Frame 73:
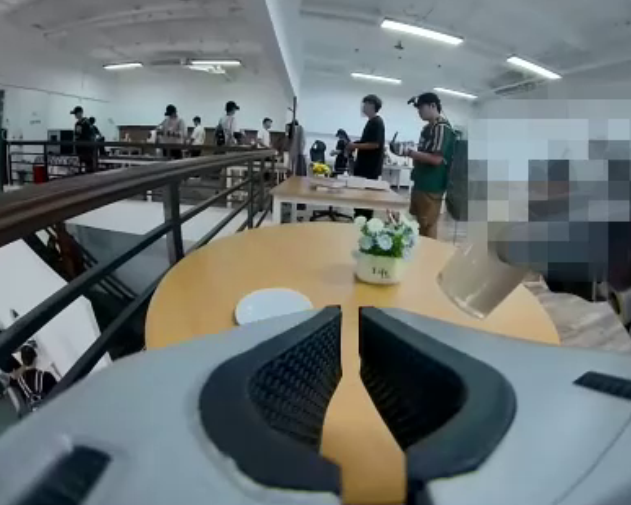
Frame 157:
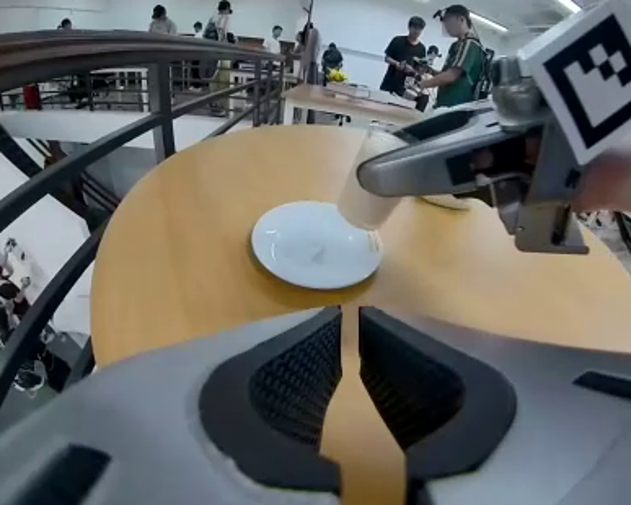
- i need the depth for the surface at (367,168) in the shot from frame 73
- Approximately 9.7 feet.
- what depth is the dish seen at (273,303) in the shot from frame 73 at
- Maybe 1.8 feet.
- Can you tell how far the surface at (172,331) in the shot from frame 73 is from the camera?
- Depth: 1.4 feet.
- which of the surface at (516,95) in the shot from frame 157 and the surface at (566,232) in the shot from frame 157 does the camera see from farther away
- The surface at (566,232) in the shot from frame 157, by depth.
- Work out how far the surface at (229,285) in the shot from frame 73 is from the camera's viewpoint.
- Maybe 2.0 feet.
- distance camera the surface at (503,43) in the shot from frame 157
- It's 11.4 feet away.
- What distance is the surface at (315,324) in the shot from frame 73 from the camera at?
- Roughly 0.3 feet.
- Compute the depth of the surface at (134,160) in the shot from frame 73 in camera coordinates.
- Roughly 11.1 feet from the viewpoint.
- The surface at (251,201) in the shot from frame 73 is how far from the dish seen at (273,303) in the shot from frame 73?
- They're about 5.9 feet apart.
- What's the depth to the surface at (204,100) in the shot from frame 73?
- I'd estimate 17.1 feet.
